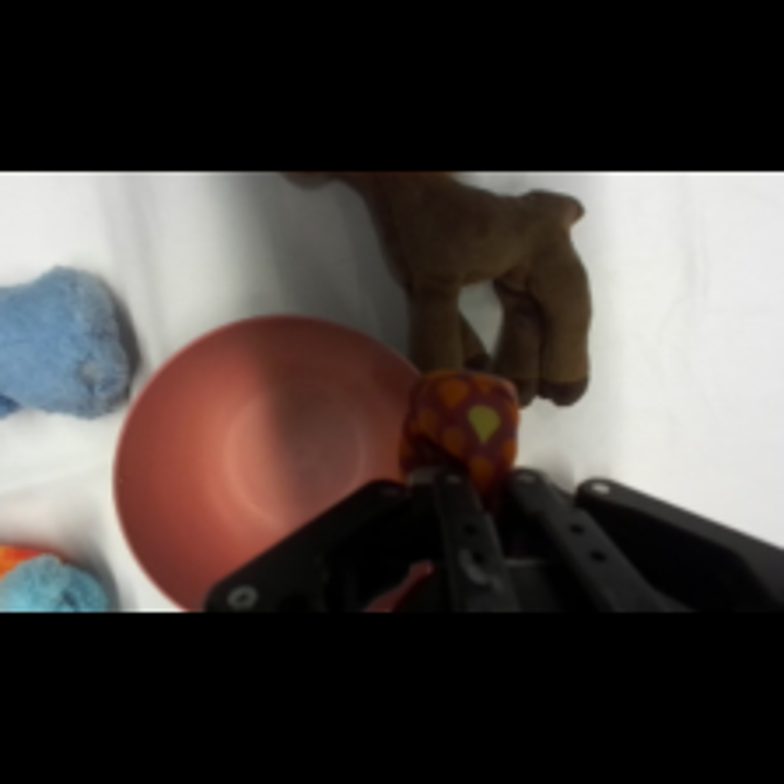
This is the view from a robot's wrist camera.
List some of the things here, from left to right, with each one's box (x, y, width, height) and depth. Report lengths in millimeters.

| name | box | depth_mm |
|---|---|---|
| blue plush toy | [0, 270, 130, 150] | 209 |
| pink bowl | [116, 318, 300, 294] | 268 |
| brown stuffed animal | [287, 172, 305, 234] | 214 |

